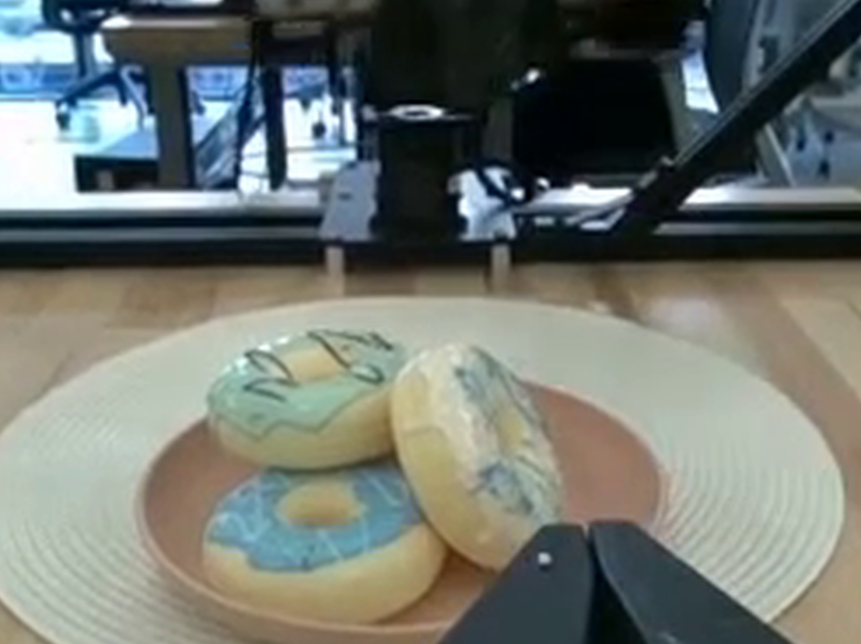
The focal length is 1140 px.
Q: width of the blue-iced donut @ x=323, y=547?
(A) 7.7 cm
(B) 11.8 cm
A: (A) 7.7 cm
Q: Tell me the distance from the viewpoint to the cream donut @ x=477, y=460.
(A) 19.4 cm
(B) 35.8 cm
A: (B) 35.8 cm
